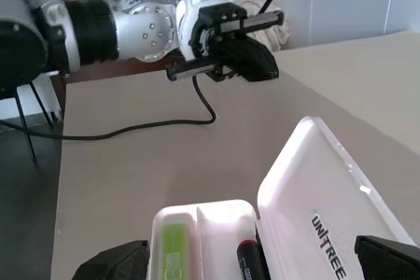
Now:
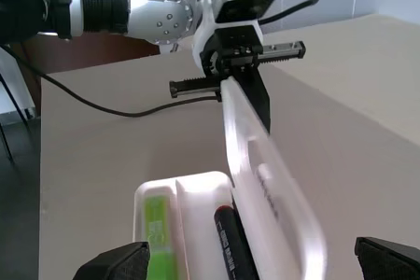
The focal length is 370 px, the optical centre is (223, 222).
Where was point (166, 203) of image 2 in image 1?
[186, 232]
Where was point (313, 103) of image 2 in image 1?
[343, 127]
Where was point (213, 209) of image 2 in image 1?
[236, 243]
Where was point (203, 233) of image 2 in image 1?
[224, 269]
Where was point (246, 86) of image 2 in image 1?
moved
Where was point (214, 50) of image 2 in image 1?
moved
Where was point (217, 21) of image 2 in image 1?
moved
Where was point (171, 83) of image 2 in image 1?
moved
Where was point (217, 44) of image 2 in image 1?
moved
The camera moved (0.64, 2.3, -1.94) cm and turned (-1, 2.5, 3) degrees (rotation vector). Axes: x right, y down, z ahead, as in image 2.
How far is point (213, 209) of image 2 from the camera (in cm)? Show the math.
Same point in image 1: (236, 243)
Lens distortion: small
With the camera's turn undone = (236, 243) rotated by (1, -2.5, -3) degrees = (221, 236)
Disparity in y = 236 - 209 = 27 px
Pixels from centre = 236 - 222 = 14 px
Depth = (focal length * move down - pixels from centre * move ahead) / disparity = (370 * 2.3 - 14 * (-1.94)) / 27 = (851 - (-27.16)) / 27 = 878.16 / 27 = 32.5 cm
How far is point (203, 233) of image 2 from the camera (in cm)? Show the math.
Same point in image 1: (224, 269)
Lens distortion: small
With the camera's turn undone = (224, 269) rotated by (1, -2.5, -3) degrees = (210, 263)
Disparity in y = 263 - 233 = 30 px
Pixels from centre = 263 - 222 = 41 px
Depth = (focal length * move down - pixels from centre * move ahead) / disparity = (370 * 2.3 - 41 * (-1.94)) / 30 = (851 - (-79.54)) / 30 = 930.54 / 30 = 31.0 cm
